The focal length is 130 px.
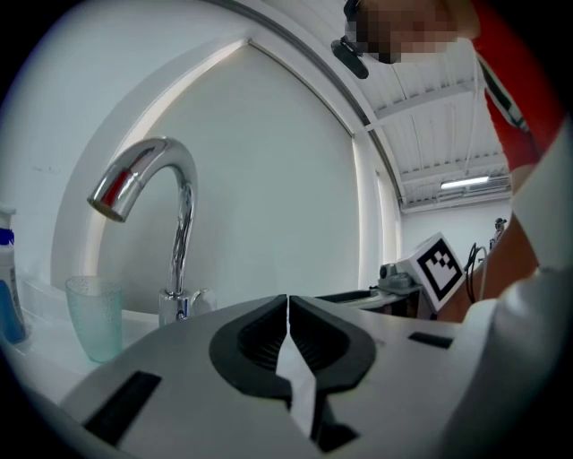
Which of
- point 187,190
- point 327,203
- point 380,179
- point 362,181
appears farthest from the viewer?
point 380,179

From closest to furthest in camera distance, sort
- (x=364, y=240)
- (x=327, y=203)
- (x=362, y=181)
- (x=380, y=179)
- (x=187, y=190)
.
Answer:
(x=187, y=190) → (x=327, y=203) → (x=364, y=240) → (x=362, y=181) → (x=380, y=179)

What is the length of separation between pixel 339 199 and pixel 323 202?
22.9 centimetres

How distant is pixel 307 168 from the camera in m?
0.74

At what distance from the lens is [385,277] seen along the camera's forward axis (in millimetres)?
163

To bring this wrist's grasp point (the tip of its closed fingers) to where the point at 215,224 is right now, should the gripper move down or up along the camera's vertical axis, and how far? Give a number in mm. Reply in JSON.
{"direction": "up", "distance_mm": 67}

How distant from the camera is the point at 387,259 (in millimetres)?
1714

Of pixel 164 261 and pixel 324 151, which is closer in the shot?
pixel 164 261

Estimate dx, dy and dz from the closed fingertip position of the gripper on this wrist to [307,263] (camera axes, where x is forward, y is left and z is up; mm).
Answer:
(544, -92, -117)

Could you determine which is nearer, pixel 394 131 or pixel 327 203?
pixel 327 203

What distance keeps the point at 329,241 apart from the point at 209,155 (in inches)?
29.42

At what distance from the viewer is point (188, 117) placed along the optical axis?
335 mm

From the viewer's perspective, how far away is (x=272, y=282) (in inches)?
19.90

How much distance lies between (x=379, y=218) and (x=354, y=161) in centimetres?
69.6

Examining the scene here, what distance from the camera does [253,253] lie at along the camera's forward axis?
469 mm

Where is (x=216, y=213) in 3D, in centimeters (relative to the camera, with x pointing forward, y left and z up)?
(39.7, 22.5, 4.8)

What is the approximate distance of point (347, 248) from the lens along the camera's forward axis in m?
0.97

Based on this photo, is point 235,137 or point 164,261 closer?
point 164,261

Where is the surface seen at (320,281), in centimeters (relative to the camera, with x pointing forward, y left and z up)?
(71.2, -18.7, -29.6)

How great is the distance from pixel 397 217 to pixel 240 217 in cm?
314.9

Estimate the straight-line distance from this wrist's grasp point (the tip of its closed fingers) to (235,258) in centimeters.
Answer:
36.3

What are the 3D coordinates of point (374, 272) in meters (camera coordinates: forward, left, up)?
(1.015, -0.752, -0.380)

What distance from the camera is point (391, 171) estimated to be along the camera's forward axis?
2139mm

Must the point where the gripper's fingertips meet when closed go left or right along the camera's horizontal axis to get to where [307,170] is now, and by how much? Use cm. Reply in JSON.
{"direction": "right", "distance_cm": 10.9}

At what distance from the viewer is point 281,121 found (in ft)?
2.12

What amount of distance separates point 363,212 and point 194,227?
133.2 cm

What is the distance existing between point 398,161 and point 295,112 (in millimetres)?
2473
